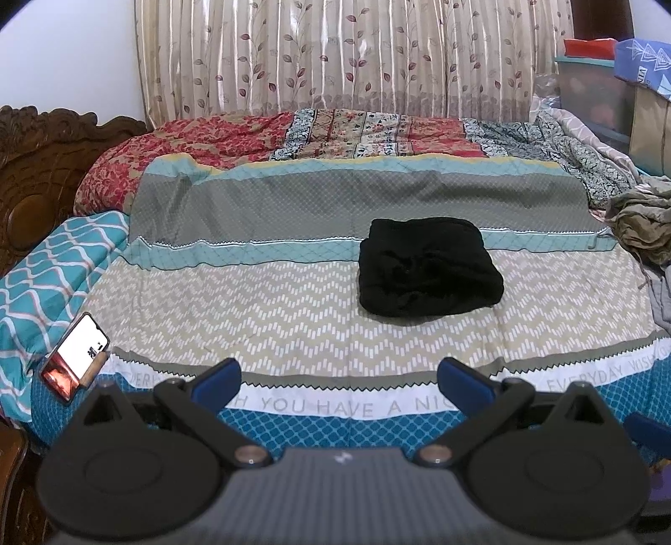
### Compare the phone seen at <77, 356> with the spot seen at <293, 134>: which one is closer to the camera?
the phone

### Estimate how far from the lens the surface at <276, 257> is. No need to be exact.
0.63 meters

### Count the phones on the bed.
One.

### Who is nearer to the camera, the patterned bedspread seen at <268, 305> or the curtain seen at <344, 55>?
the patterned bedspread

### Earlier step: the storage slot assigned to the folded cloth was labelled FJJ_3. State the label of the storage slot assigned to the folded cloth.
FJJ_3

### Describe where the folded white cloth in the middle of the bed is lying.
The folded cloth there is black.

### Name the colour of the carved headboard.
The carved headboard is brown.

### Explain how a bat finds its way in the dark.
Many bats make high-pitched sounds and listen for the echoes.

